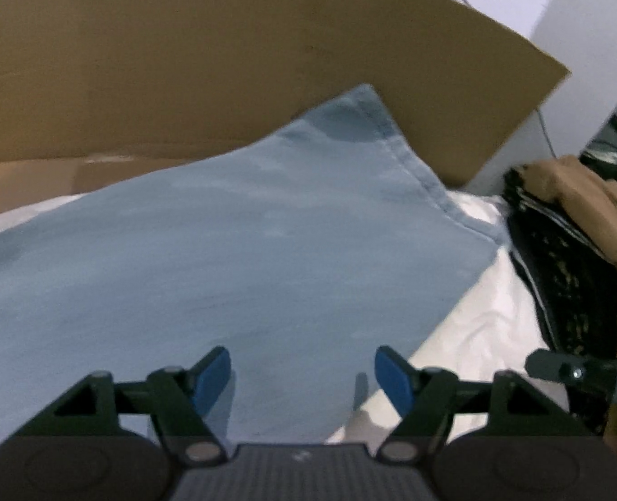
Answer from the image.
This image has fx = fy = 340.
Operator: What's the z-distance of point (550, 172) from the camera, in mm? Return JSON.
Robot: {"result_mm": 222}
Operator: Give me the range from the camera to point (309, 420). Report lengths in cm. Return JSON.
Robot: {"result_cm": 18}
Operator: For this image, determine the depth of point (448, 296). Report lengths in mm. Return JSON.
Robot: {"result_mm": 252}
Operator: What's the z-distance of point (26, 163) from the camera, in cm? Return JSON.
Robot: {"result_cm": 24}
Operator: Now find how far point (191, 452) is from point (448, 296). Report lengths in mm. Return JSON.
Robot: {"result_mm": 241}
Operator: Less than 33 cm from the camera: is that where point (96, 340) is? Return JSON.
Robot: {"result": true}
